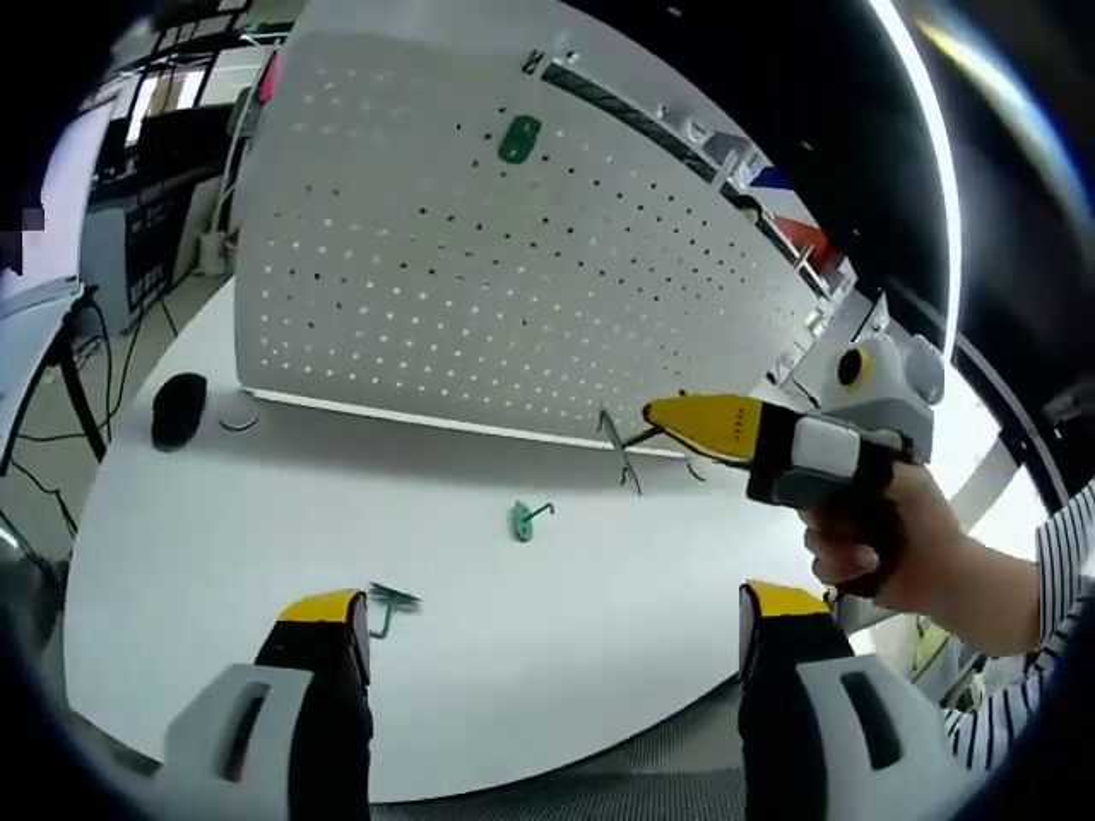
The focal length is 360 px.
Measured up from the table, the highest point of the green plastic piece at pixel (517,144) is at 0.33 m.
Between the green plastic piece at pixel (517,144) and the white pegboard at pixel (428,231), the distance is 0.10 m.
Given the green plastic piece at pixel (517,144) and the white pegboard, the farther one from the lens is the white pegboard.
